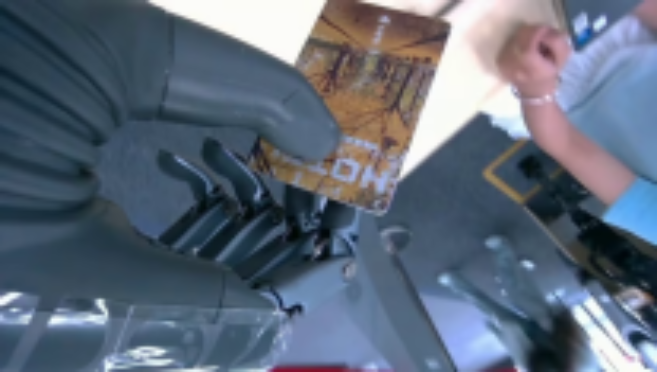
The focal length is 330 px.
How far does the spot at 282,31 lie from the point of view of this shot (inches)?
roughly 14.0 inches
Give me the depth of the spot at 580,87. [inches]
roughly 29.1 inches
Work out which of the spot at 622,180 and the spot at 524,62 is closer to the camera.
the spot at 524,62
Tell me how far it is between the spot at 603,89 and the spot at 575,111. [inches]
roughly 2.6 inches
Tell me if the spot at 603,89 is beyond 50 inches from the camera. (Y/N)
N
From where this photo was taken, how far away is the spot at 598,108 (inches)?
roughly 28.9 inches
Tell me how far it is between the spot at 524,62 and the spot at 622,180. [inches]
roughly 16.1 inches
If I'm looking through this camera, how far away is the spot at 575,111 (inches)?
roughly 30.5 inches
